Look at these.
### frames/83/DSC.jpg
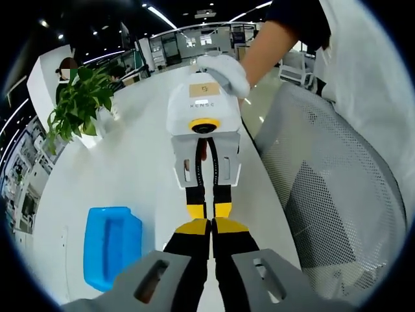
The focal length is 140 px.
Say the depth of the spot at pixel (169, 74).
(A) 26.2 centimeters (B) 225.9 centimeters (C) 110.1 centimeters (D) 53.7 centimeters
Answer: (C) 110.1 centimeters
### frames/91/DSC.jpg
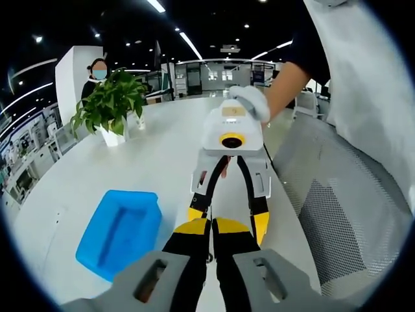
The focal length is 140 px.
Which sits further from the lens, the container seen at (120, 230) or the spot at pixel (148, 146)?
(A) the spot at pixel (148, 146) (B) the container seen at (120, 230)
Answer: (A) the spot at pixel (148, 146)
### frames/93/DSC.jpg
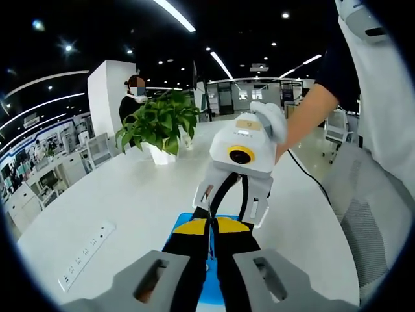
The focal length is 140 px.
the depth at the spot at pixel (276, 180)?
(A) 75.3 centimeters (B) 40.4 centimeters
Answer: (B) 40.4 centimeters
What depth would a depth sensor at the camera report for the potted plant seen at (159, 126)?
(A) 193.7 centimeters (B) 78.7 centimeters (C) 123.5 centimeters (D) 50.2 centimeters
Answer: (D) 50.2 centimeters
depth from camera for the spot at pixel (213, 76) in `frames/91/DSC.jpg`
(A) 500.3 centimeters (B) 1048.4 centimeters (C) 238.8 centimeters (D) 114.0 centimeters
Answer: (A) 500.3 centimeters
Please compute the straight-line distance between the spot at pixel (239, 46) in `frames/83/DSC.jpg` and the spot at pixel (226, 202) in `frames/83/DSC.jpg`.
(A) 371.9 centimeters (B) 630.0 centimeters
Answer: (B) 630.0 centimeters
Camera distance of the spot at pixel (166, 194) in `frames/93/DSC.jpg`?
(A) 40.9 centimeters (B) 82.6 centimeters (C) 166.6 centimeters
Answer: (A) 40.9 centimeters
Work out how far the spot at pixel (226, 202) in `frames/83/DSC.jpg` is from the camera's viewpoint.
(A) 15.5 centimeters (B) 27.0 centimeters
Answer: (A) 15.5 centimeters
